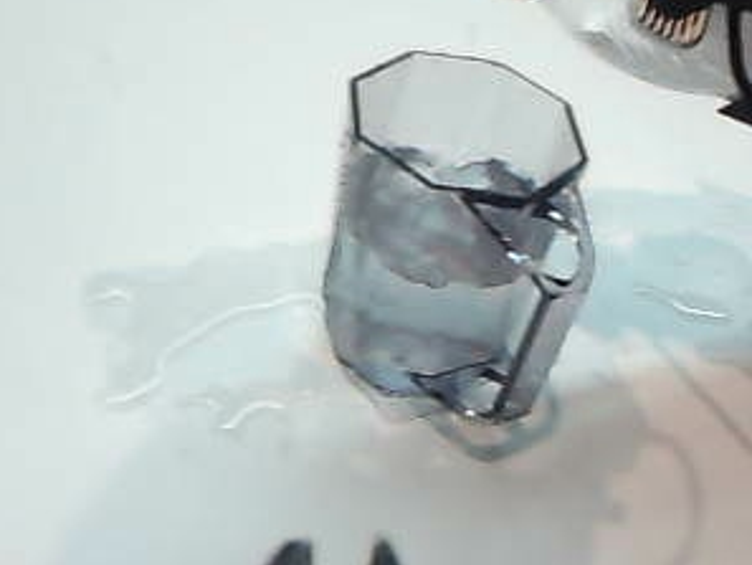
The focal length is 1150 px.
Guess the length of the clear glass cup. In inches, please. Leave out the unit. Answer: 4.8
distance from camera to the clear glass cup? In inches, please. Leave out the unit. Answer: 14.3
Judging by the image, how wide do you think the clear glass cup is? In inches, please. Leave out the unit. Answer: 3.3
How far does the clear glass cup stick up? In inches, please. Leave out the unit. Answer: 4.0
